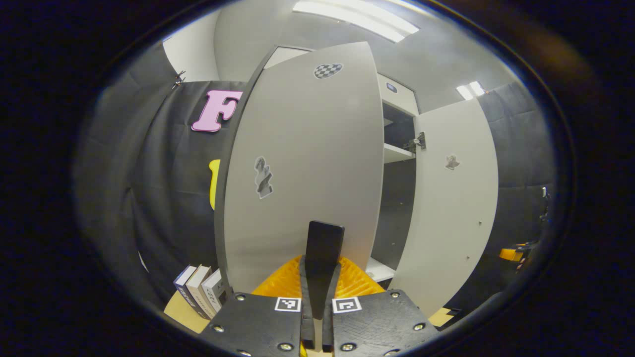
- please estimate depth for the point at (333, 291)
In cm, please. A rough figure will do. Reply in plain English.
- Estimated at 8cm.
- Identify whichever of the point at (361, 174) and the point at (316, 80) lies farther from the camera. Reply in plain English.
- The farther one is the point at (316, 80).
- If I'm looking through this camera, how far away is the door @ (302, 163)? In cm, please. A rough figure will do. Reply in plain English.
- Roughly 15cm from the viewpoint.
- does the point at (334, 171) exceed 7.5cm in distance from the camera
- Yep
- distance camera the point at (231, 203)
In cm, please. A rough figure will do. Reply in plain English.
- I'd estimate 16cm.
- How much further away from here is the point at (261, 114) than the point at (381, 162)? In cm, please. A rough figure will do. Reply in plain English.
- Close to 3cm.
